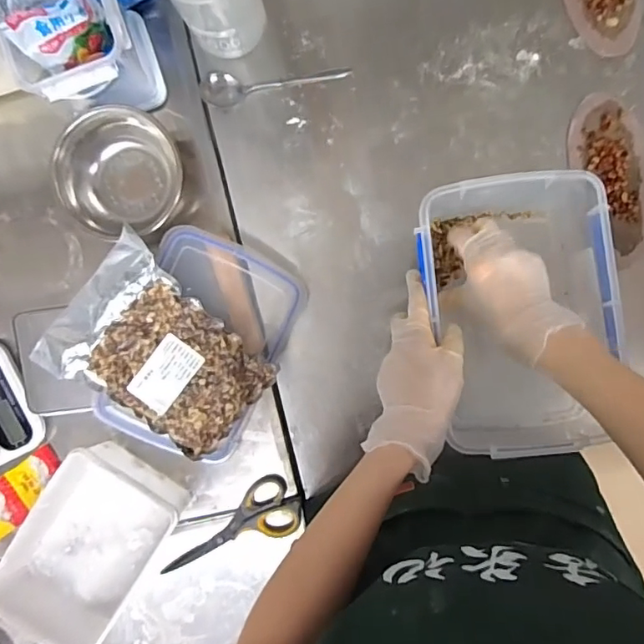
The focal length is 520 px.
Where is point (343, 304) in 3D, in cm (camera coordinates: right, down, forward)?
(2.7, -2.1, 63.0)

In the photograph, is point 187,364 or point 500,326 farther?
point 187,364

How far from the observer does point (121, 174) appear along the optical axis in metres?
0.62

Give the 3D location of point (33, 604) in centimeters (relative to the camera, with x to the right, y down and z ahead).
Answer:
(-33.7, 33.2, 60.8)

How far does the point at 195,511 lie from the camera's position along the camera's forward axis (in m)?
0.64

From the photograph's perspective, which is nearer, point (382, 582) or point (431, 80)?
point (382, 582)

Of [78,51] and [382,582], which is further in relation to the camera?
[78,51]

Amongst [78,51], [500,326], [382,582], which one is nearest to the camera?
[382,582]

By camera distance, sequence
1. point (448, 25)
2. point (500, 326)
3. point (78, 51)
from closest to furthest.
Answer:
point (500, 326), point (78, 51), point (448, 25)

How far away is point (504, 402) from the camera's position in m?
0.62

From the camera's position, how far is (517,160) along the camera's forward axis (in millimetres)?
598

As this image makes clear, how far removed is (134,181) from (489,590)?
1.836 ft

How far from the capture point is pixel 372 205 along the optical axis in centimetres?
61.3

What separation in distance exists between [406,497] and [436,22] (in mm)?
525

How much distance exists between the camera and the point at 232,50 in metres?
0.60

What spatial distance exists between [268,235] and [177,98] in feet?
0.61

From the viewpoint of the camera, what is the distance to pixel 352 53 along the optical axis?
0.60 metres

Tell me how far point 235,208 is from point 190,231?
0.06 m

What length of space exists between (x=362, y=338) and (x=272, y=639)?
34.0 cm

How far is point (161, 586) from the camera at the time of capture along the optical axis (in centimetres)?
63.3

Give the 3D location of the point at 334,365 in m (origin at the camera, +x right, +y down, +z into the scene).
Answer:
(0.017, 0.054, 0.638)

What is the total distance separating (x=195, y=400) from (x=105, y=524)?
0.777 ft

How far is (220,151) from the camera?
618mm
